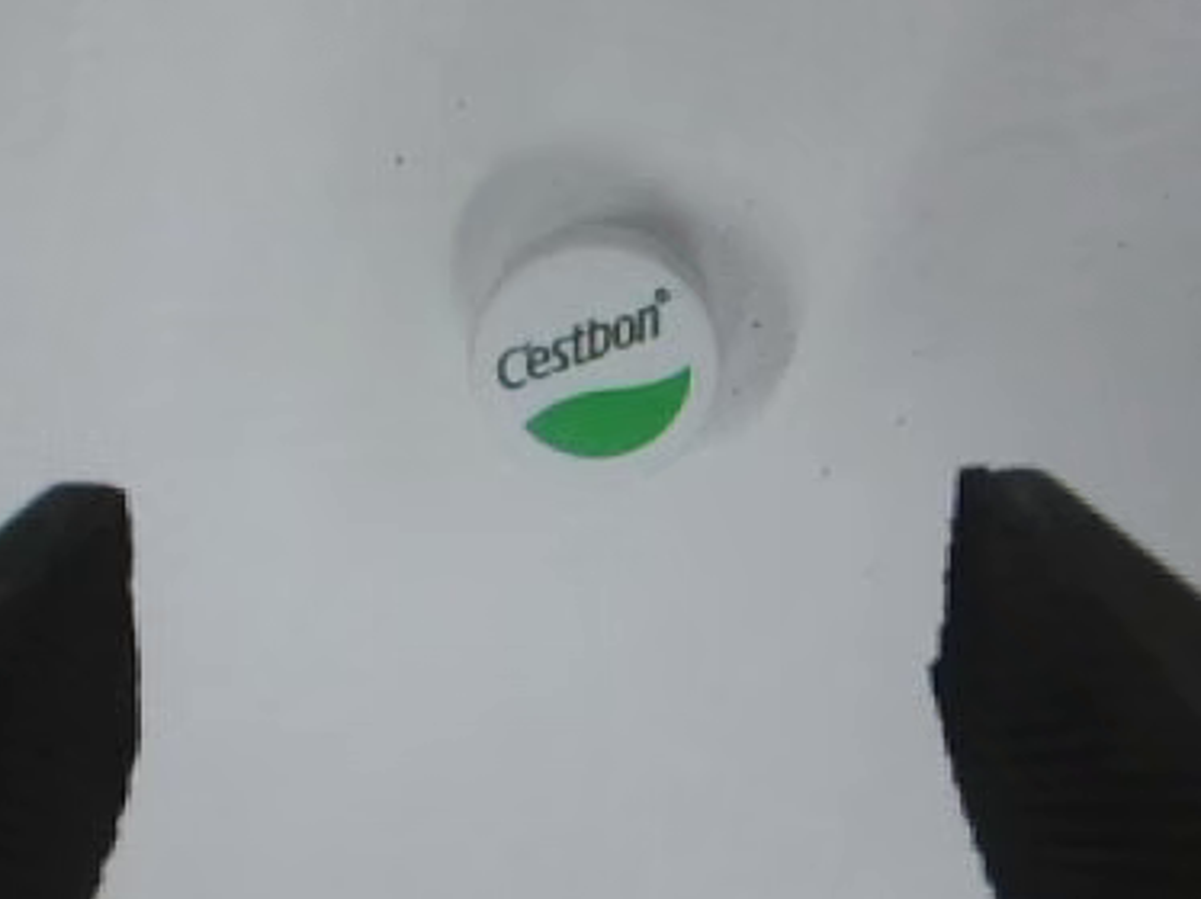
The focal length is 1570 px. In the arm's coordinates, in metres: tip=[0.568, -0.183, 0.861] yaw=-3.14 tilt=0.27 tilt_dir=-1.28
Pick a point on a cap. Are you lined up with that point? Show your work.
Cap: at (598, 354)
Where the gripper would land: (574, 404)
Error right in the image: about 0.003 m
Error up in the image: about 0.006 m
Image right, in the arm's axes = (cos(yaw), sin(yaw)) = (cos(-3.14), sin(-3.14)) = (-1.000, -0.002)
Image up, in the arm's axes = (-sin(yaw), cos(yaw)) = (0.002, -1.000)
Move = error right * image right + error up * image up = 0.003 * (-1.000, -0.002) + 0.006 * (0.002, -1.000) = (-0.003, -0.006) m
Goal = tip + move = (0.568, -0.183) + (-0.003, -0.006) = (0.565, -0.189) m
Distance to move = sqrt((-0.003)^2 + (-0.006)^2) = 0.007 m
Lined up (within 0.02 m)? 0.007 < 0.02, so yes
